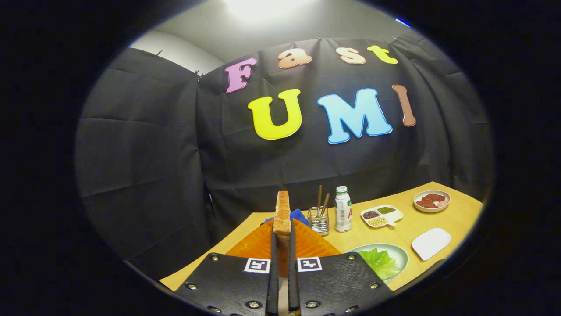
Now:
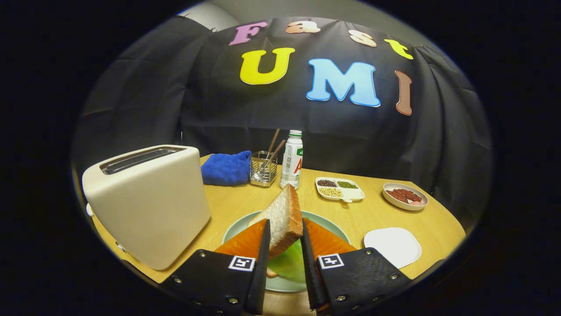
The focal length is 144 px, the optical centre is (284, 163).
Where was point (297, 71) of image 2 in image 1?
[310, 114]
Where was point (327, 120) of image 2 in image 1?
[353, 158]
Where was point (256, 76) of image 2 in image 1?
[273, 129]
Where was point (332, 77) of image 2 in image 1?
[345, 114]
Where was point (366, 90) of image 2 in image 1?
[377, 118]
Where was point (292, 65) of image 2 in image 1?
[304, 109]
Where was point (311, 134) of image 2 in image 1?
[344, 176]
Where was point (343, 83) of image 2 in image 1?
[356, 118]
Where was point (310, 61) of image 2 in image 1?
[319, 101]
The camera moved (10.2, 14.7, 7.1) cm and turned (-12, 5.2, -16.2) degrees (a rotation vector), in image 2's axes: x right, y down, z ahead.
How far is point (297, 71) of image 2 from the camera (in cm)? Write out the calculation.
In image 1: (310, 114)
Lens distortion: too large to triangulate
Estimated depth ≈ 57.7 cm
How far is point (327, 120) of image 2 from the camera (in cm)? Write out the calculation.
In image 1: (353, 158)
Lens distortion: too large to triangulate
Estimated depth ≈ 61.2 cm
